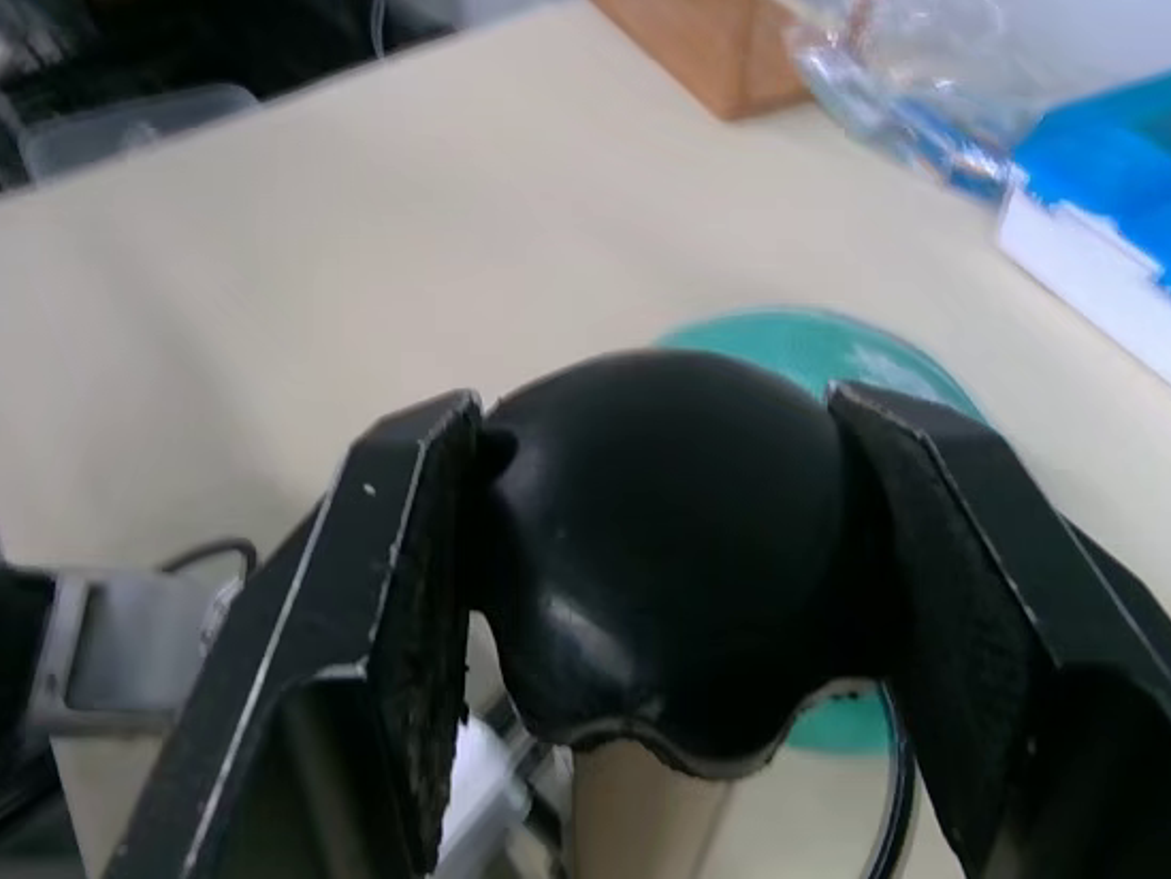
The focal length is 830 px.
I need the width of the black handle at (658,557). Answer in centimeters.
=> 4.0 cm
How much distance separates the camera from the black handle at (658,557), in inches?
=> 2.9 in
